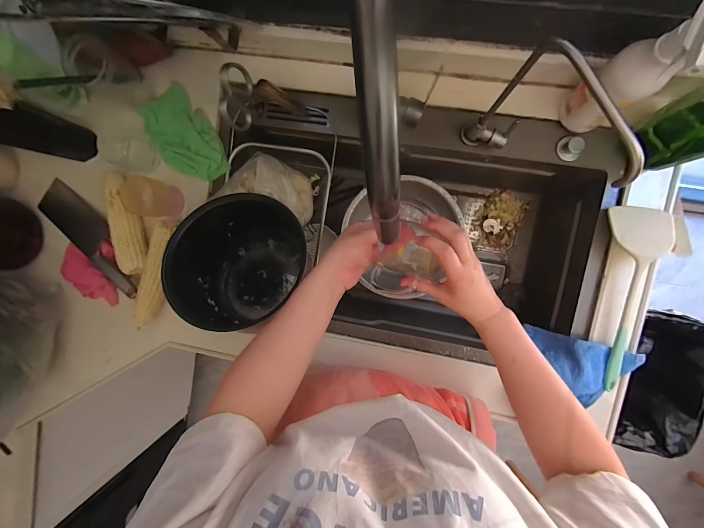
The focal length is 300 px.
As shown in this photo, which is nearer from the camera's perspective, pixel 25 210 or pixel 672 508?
pixel 25 210

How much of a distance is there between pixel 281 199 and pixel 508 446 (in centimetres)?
57.6

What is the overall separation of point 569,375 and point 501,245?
334 mm

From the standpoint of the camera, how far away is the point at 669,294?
1.156 m

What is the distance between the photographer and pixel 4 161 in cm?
62.0

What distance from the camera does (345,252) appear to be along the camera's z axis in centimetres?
39.8

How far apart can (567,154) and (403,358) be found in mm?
465

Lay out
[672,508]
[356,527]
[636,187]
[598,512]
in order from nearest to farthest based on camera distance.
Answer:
[356,527]
[598,512]
[636,187]
[672,508]

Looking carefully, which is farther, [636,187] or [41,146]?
[41,146]

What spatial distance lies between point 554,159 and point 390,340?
1.459 feet

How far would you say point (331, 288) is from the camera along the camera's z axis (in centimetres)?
39.8

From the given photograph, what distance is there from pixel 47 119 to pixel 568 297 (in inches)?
38.89

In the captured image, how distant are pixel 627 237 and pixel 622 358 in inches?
7.87

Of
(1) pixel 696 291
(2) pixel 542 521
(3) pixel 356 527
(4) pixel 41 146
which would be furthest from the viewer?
(1) pixel 696 291

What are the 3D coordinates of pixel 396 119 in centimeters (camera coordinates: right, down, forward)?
(2.9, -9.6, 20.0)

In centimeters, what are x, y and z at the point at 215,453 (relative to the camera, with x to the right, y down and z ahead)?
(-13.5, 18.8, 29.8)

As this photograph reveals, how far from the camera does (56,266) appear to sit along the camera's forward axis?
2.075 feet

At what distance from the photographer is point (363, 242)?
0.412 m

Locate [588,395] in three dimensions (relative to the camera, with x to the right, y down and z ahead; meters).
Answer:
(0.409, 0.227, 0.520)

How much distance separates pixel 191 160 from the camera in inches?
22.46

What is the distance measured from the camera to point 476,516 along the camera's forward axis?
0.233m

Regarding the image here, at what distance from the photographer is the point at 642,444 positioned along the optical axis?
0.602 m

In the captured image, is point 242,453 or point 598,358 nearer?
point 242,453
